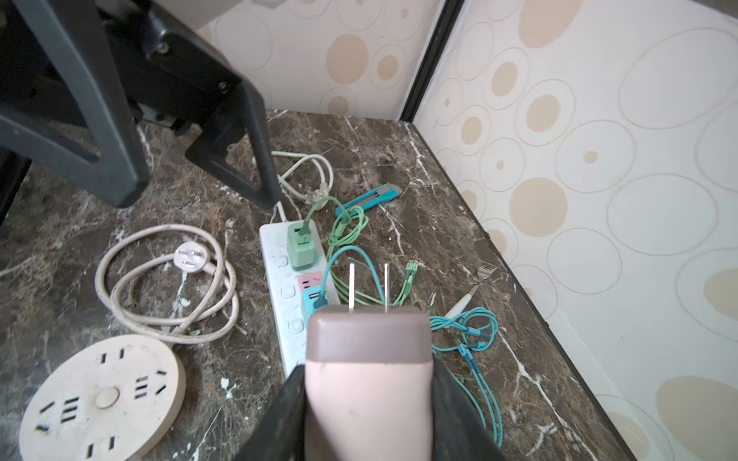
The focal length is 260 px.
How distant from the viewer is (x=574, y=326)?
0.447 metres

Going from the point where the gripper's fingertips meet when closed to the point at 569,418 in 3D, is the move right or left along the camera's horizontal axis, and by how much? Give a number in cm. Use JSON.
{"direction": "right", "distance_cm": 28.5}

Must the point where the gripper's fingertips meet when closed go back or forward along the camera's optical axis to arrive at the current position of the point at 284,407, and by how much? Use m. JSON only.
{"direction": "back", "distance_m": 0.024}

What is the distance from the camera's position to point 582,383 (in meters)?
0.414

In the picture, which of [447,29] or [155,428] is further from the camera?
[447,29]

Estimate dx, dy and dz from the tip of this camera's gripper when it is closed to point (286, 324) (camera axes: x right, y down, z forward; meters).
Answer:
(-0.093, 0.053, 0.202)

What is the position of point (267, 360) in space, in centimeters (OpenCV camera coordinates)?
(-11.6, 14.1, 29.6)

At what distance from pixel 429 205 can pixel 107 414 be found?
51.5cm

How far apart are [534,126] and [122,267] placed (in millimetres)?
662

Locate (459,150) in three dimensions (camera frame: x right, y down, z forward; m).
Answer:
(0.223, -0.179, 0.634)

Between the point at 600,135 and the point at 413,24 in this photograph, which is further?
the point at 413,24

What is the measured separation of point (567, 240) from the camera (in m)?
0.448

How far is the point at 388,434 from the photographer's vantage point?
0.252ft

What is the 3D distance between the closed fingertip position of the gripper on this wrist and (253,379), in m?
0.249

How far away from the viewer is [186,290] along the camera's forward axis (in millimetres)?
314

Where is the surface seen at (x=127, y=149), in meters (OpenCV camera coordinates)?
(-0.080, -0.025, 0.086)

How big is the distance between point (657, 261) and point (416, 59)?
24.46 inches

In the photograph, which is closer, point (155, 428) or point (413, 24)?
point (155, 428)

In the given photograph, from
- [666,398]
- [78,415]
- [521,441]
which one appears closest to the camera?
[78,415]

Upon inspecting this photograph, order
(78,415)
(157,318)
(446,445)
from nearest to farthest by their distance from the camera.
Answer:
(446,445), (78,415), (157,318)

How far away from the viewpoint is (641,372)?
0.376 meters

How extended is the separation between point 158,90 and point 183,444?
28.1cm

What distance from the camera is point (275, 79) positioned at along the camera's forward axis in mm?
596

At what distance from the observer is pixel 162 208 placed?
0.365 meters

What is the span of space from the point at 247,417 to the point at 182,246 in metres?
0.199

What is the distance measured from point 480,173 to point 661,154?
0.924 ft

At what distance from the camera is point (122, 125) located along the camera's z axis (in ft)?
0.284
